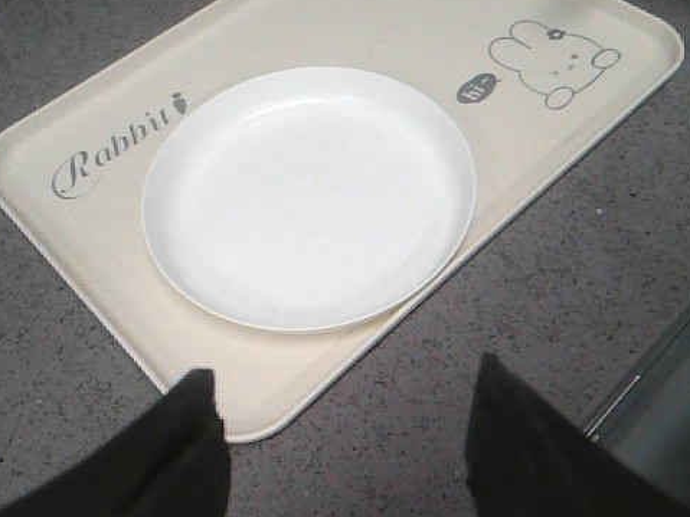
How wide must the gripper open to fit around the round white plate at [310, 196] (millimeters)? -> 182 millimeters
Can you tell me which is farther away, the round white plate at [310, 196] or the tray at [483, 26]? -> The tray
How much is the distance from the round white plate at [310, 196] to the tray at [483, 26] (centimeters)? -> 17.9 centimeters
